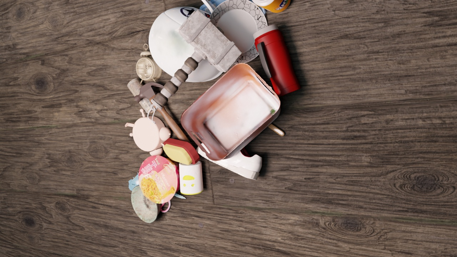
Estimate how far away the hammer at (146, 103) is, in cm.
118.4
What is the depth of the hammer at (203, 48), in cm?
92.6
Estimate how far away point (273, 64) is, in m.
0.913
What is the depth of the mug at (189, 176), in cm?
117.6
